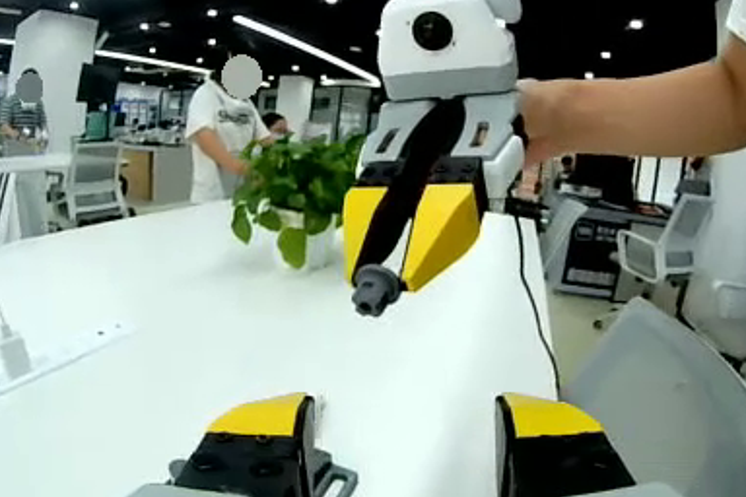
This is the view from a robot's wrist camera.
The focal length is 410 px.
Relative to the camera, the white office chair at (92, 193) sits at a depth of 255.8 cm.
